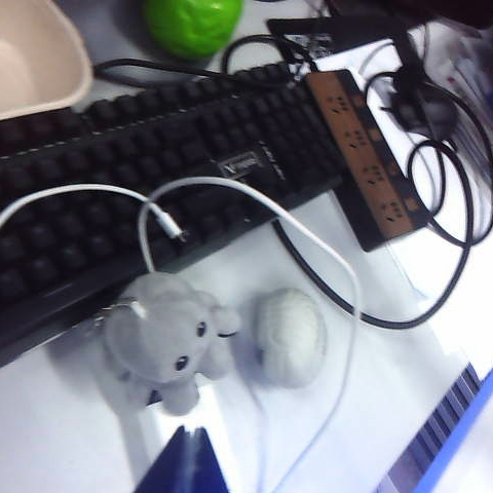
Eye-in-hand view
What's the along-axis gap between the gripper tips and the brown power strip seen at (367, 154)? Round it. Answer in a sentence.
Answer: Ignoring sideways offset, the brown power strip seen at (367, 154) is ahead of the fingertips along the gripper's axis by 41 cm.
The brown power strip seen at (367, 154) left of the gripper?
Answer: nope
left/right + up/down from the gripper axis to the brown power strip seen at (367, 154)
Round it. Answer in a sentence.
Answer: Aligning the claw with the brown power strip seen at (367, 154) in the gripper frame takes 14 cm right and 7 cm down.
